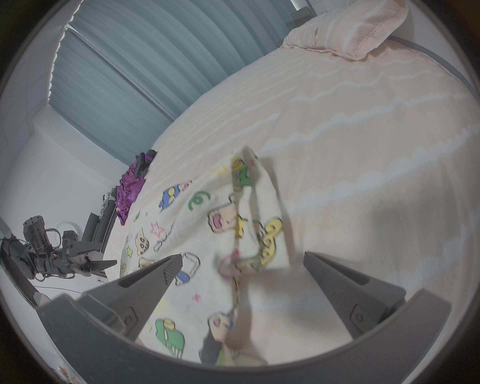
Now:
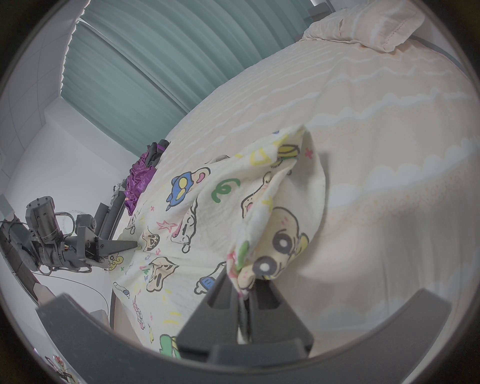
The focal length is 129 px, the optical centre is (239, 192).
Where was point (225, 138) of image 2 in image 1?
[203, 156]
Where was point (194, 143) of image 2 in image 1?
[179, 157]
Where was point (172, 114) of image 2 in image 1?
[159, 121]
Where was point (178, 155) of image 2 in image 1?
[165, 168]
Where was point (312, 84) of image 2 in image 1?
[276, 104]
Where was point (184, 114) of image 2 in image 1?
[170, 122]
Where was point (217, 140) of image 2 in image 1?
[197, 157]
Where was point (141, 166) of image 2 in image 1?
[131, 177]
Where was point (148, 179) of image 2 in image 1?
[138, 189]
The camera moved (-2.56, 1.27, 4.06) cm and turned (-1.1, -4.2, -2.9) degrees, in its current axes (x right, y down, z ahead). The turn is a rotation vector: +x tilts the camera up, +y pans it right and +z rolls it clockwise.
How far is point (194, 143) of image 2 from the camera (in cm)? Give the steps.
Same point in image 1: (179, 157)
Lens distortion: too large to triangulate
Depth by eye: about 32.8 cm
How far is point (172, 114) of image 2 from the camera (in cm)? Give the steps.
Same point in image 1: (159, 121)
Lens distortion: too large to triangulate
Depth by eye: about 140.6 cm
